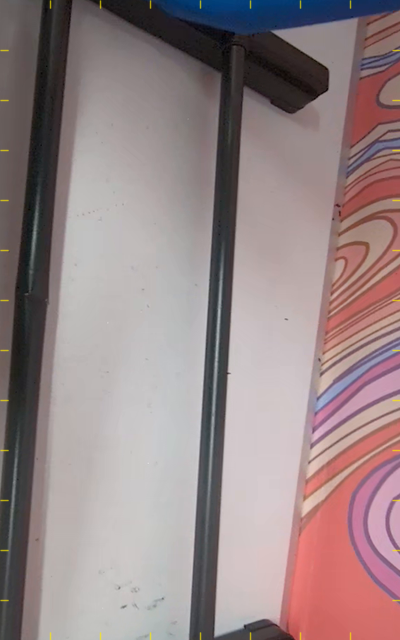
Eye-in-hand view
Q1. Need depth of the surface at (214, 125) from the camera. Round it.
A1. It's about 0.47 m away.

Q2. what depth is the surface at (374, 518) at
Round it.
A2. Close to 0.48 m.

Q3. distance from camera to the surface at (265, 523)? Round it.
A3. 0.47 m or so.

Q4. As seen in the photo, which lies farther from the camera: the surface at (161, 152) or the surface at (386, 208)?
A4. The surface at (386, 208) sits farther back.

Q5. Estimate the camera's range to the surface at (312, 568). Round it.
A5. 0.50 m from the camera.

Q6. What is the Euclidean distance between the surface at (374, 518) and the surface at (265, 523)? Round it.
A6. About 0.10 m.

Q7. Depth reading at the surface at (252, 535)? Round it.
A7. 0.46 m.

